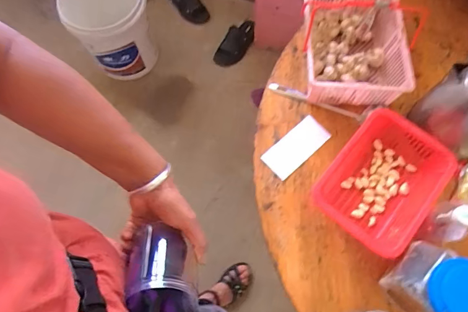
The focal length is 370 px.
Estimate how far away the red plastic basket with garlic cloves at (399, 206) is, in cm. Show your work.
Endpoints: (427, 133), (349, 234)
Real size ≈ 25.6 cm
Size in the image = sqrt((427 - 349)^2 + (234 - 133)^2) = 128 px
Depth = focal length * real size / size in the image = 370 * 25.6 / 128 = 74.0 cm
